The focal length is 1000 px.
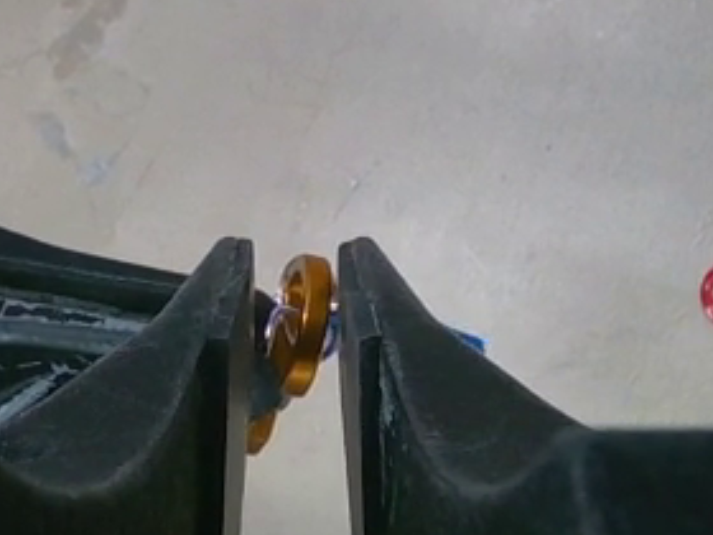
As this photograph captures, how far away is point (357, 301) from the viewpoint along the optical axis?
116 mm

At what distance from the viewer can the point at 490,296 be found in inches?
14.06

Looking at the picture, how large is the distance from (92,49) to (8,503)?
471 millimetres

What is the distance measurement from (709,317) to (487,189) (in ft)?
0.287

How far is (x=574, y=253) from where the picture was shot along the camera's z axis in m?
0.343

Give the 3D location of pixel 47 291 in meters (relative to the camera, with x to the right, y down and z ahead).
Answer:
(-0.051, 0.004, 0.163)

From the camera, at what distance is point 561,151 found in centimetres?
34.9

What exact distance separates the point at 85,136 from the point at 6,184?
0.058m

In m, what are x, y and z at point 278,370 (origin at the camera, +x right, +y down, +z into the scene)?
(-0.012, 0.016, 0.158)

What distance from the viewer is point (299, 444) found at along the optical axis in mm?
391

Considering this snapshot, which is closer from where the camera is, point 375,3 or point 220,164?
point 375,3

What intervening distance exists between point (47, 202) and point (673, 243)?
11.78 inches

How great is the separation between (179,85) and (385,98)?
11.0 centimetres

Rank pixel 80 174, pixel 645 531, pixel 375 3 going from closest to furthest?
pixel 645 531
pixel 375 3
pixel 80 174

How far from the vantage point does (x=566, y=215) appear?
0.346 meters

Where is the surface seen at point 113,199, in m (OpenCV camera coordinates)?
(-0.113, -0.032, 0.460)

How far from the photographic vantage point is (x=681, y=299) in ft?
1.060

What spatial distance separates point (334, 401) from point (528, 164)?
11.4 cm

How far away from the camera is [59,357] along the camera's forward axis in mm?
154

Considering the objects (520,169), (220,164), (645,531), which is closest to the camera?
(645,531)

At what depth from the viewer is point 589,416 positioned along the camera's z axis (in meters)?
0.335

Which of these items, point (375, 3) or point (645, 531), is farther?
point (375, 3)

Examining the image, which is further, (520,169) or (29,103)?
(29,103)
